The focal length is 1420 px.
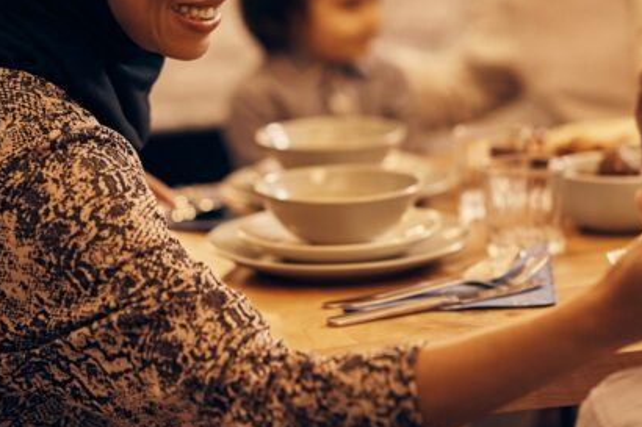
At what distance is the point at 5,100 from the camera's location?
1309 millimetres

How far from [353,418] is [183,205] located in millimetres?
878

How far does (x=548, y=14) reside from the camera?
3335mm

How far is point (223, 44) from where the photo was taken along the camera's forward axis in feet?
14.5

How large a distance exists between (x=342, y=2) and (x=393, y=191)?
4.04 feet

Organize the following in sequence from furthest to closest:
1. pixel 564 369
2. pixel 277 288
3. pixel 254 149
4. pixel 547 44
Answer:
pixel 547 44
pixel 254 149
pixel 277 288
pixel 564 369

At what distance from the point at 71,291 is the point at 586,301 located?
1.42ft

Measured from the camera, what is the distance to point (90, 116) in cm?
134

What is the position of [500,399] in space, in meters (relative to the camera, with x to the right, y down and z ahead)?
(0.15, 0.16, 1.20)

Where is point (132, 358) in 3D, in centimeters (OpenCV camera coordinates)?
(-16, 12, 121)

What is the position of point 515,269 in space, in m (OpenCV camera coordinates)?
(0.22, 0.06, 1.61)

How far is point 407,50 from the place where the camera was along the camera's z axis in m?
4.48

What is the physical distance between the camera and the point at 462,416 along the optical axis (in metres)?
1.20

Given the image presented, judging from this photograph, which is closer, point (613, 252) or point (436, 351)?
point (436, 351)

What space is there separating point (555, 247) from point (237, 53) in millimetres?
2845

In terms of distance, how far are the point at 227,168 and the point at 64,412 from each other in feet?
6.83

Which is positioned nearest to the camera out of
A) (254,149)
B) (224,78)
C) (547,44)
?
(254,149)

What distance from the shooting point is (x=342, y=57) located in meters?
2.95

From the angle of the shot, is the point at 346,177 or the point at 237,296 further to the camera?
the point at 346,177

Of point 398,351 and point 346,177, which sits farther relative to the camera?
point 346,177

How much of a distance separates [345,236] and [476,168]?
41 centimetres

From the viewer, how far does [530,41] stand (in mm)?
3366

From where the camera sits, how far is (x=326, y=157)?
2061mm
